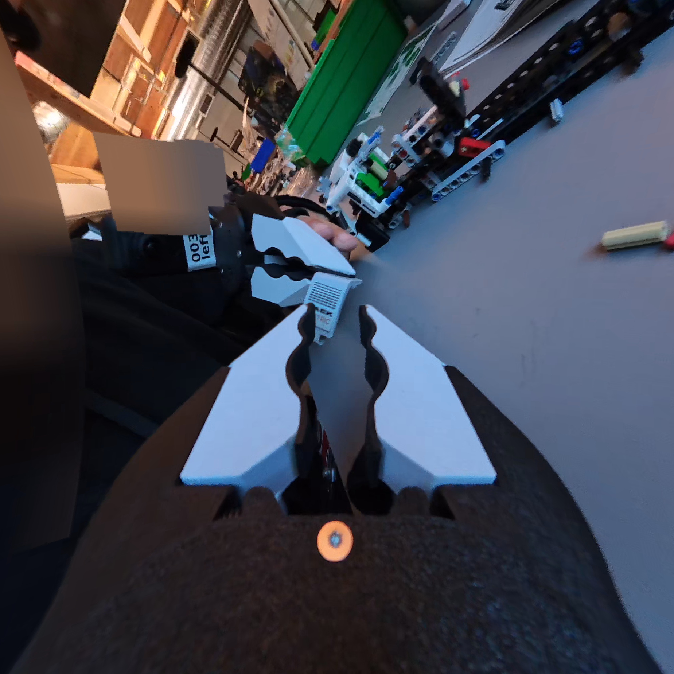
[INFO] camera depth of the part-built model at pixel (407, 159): 21.7 centimetres
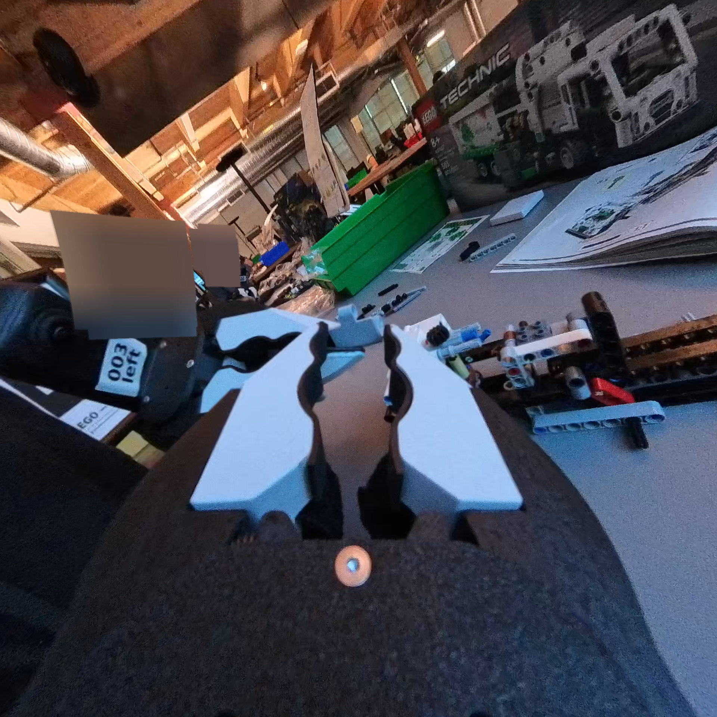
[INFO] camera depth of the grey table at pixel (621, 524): 12.5 centimetres
